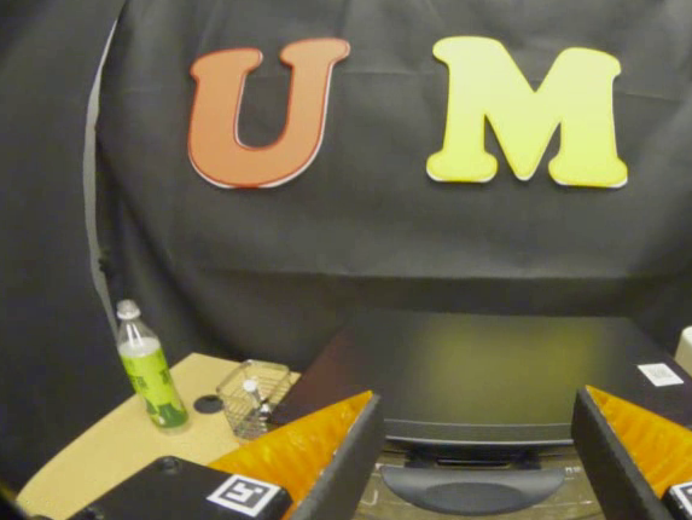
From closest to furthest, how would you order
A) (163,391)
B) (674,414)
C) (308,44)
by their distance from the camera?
(674,414)
(163,391)
(308,44)

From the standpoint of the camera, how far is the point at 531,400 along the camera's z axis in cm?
23.2

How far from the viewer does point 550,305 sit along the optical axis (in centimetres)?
55.4

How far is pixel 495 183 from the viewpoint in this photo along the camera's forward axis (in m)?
0.569

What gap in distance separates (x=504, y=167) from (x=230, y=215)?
46.7 centimetres

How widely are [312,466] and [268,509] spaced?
1.16 inches

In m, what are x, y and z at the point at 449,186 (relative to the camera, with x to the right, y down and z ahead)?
(0.156, -0.130, 0.587)

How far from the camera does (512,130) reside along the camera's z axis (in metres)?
0.561

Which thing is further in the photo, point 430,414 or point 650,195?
point 650,195

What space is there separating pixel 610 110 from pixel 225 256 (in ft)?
2.391

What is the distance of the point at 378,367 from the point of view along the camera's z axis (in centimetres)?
30.6

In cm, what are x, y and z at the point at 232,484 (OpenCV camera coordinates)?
(-3.3, 5.9, 7.8)

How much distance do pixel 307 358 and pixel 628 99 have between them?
773 millimetres

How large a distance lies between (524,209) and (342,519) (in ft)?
1.877

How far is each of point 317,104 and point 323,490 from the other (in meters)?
0.652

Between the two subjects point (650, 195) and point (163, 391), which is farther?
point (650, 195)

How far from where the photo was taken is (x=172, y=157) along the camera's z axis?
68.8cm

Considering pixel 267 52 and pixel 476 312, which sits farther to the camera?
pixel 267 52

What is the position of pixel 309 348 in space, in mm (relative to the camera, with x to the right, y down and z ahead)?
(-69, 171, 667)

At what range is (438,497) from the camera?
0.616ft

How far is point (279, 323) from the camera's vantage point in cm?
67.4

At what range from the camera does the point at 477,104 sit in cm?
57.4

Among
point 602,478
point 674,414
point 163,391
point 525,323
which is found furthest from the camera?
point 163,391
